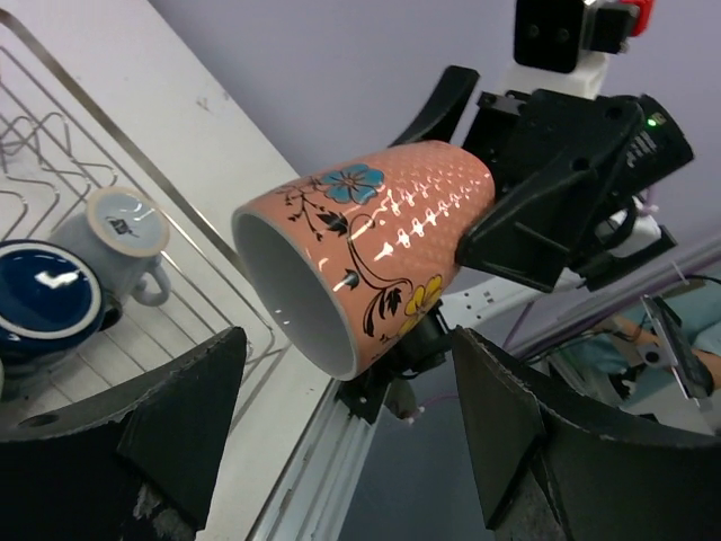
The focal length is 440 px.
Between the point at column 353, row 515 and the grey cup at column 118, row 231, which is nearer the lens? grey cup at column 118, row 231
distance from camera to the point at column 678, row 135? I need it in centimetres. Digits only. 27.2
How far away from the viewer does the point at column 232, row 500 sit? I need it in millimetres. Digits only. 415
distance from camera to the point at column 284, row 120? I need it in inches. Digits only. 33.9
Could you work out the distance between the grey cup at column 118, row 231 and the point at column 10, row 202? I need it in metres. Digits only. 0.157
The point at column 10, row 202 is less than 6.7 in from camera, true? no
